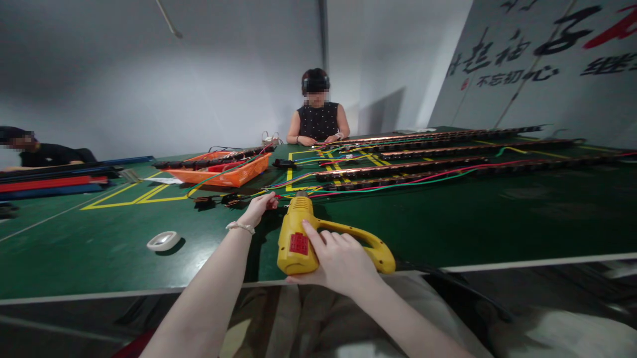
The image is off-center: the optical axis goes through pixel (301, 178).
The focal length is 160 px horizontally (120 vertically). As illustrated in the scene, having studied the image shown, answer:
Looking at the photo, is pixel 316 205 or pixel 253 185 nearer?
pixel 316 205

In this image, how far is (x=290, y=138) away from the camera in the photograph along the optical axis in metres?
1.268

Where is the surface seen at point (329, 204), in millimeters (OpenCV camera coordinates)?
(78, 94, 440)

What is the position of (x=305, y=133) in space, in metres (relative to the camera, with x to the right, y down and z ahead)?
(0.034, -0.490, 1.280)

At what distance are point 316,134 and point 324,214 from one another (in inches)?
41.69

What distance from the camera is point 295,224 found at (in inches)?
11.82

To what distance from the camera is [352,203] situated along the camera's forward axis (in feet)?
1.408

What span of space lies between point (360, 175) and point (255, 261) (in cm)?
47.3

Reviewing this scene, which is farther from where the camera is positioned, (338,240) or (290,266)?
(338,240)

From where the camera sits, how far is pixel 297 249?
0.786ft

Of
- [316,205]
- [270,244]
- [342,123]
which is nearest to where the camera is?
[270,244]

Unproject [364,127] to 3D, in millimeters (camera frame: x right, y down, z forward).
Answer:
(1077, -1175, 2733)

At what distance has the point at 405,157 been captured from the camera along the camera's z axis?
70.4 cm

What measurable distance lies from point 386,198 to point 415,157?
17.02 inches

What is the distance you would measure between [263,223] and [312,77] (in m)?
1.154

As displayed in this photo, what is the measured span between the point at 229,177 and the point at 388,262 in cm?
54.0

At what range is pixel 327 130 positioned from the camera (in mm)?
1268

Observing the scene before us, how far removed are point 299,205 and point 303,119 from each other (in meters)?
1.131

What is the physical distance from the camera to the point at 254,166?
2.161ft

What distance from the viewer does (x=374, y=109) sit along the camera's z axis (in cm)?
259.4

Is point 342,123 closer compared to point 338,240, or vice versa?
point 338,240

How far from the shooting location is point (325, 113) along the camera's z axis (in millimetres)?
1230

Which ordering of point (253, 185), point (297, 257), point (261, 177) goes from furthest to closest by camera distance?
point (261, 177)
point (253, 185)
point (297, 257)
